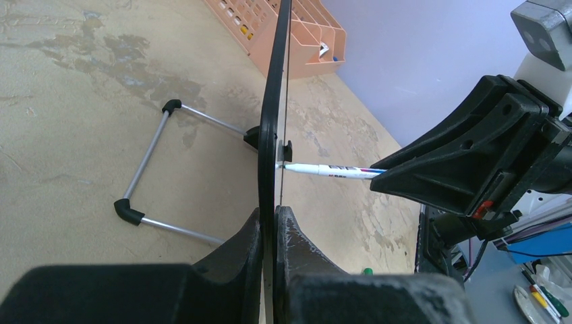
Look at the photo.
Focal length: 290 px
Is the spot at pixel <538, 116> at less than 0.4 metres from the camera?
Yes.
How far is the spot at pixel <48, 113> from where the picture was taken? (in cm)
24.2 centimetres.
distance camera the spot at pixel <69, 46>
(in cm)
29.3 centimetres.
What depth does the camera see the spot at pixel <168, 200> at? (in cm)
27.0 centimetres.
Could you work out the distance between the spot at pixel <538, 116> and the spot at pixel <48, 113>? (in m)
0.369 metres.
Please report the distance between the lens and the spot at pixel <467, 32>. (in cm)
66.1 centimetres.
